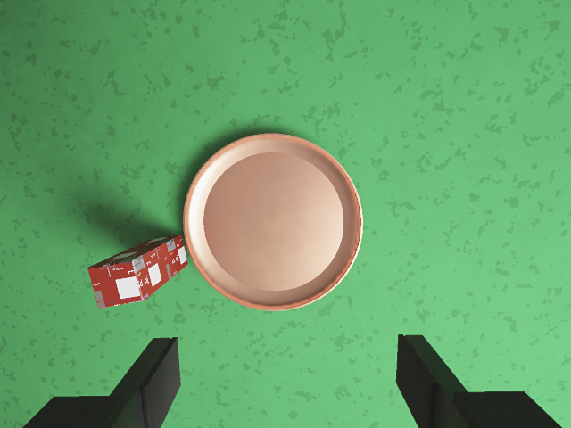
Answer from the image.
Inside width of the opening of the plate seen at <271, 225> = 143 millimeters
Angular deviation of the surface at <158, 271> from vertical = 0°
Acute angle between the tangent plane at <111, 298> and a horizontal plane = 0°
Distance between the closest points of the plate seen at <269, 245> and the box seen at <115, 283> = 7 millimeters
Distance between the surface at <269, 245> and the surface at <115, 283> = 117 millimeters
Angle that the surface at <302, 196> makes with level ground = 0°
